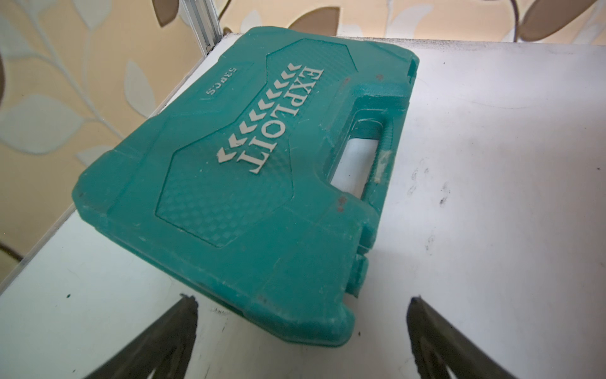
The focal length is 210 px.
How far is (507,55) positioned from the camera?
0.938 ft

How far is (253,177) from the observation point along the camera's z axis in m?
0.132

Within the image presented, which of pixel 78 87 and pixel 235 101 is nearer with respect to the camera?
pixel 235 101

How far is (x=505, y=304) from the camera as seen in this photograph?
0.134 metres

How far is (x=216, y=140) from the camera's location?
0.151 metres

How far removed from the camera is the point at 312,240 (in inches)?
4.26

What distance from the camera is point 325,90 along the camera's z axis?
0.173m

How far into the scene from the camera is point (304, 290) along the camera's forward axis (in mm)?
96

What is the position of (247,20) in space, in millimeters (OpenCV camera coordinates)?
(-103, -298, 398)

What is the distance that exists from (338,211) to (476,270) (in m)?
0.112

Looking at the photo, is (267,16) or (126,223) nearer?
(126,223)

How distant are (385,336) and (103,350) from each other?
0.180 meters

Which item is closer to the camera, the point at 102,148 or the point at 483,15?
the point at 102,148

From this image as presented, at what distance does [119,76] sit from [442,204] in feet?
1.294

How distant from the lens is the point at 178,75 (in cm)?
35.8

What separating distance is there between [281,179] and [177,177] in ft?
0.221

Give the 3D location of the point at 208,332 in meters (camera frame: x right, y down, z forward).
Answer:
(-0.061, 0.087, 0.136)
